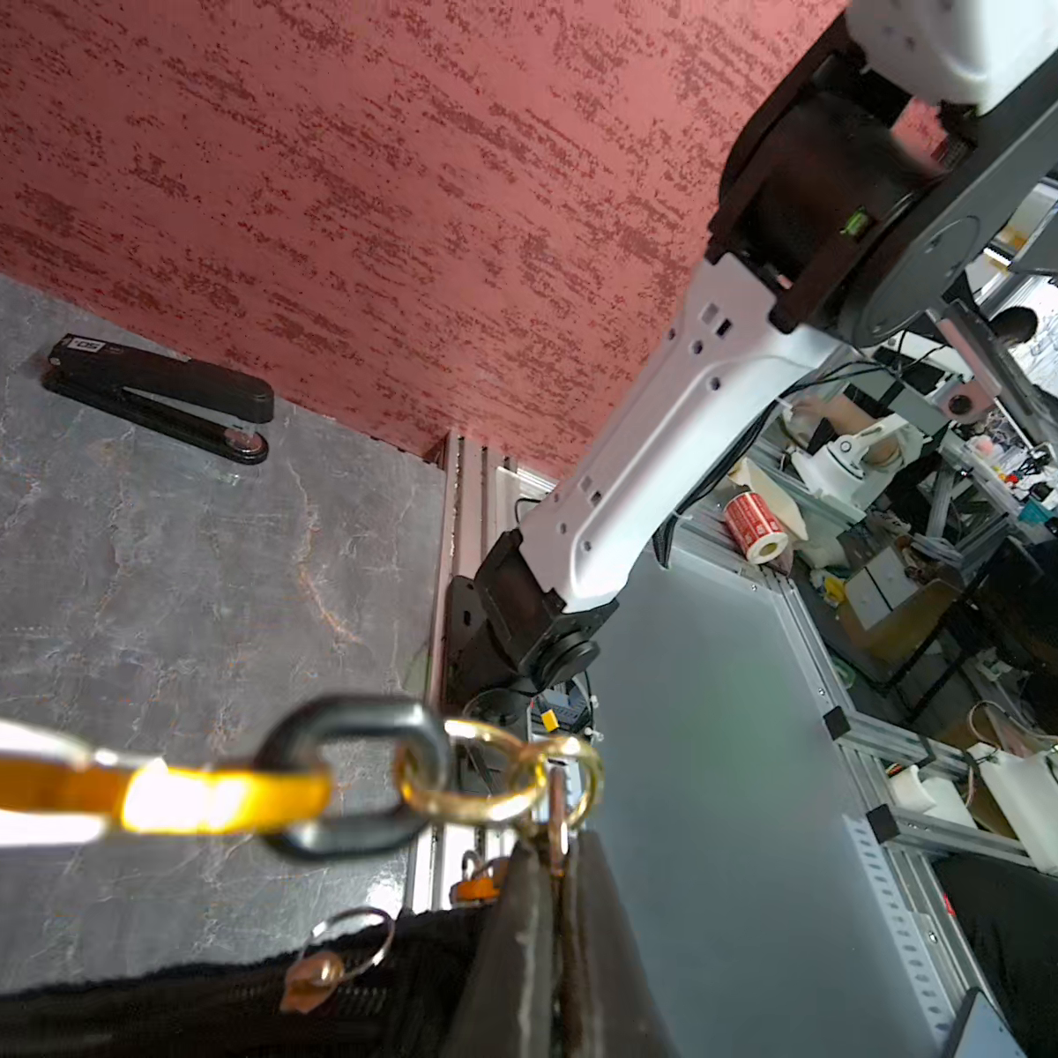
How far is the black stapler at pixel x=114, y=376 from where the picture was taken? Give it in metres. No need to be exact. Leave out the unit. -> 0.44
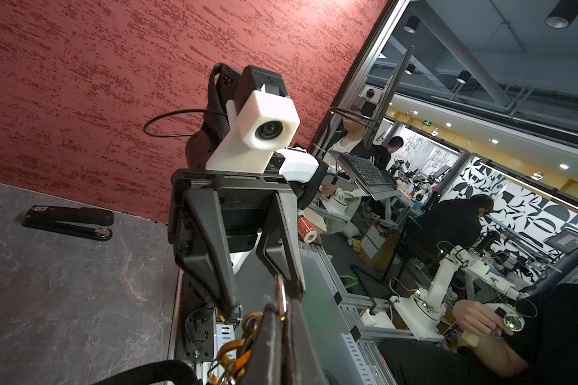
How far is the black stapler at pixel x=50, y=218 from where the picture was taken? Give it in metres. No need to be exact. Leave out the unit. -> 0.49
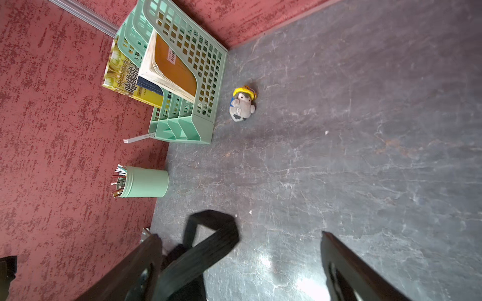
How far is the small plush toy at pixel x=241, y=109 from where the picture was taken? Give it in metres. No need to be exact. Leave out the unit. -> 0.44
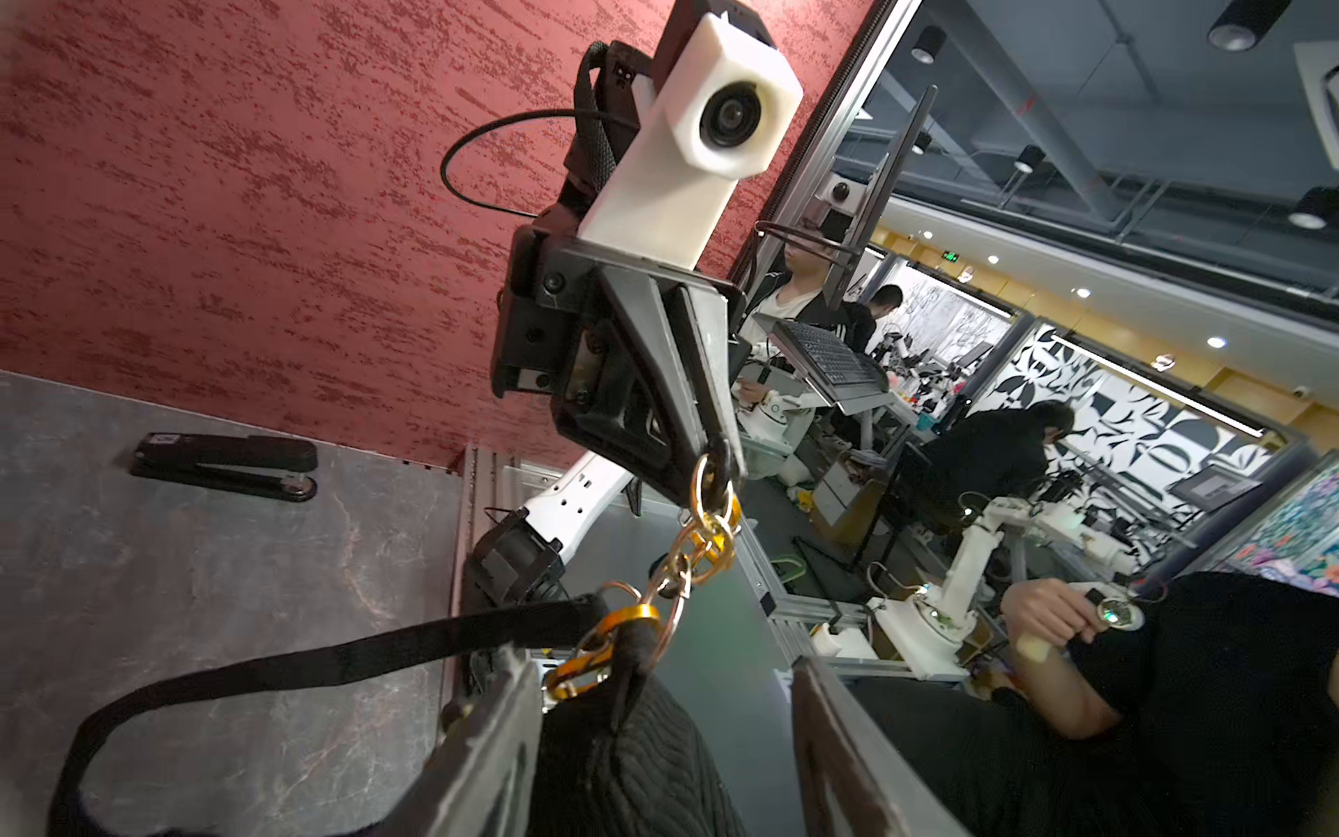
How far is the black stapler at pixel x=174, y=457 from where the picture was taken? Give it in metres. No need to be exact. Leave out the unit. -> 0.47
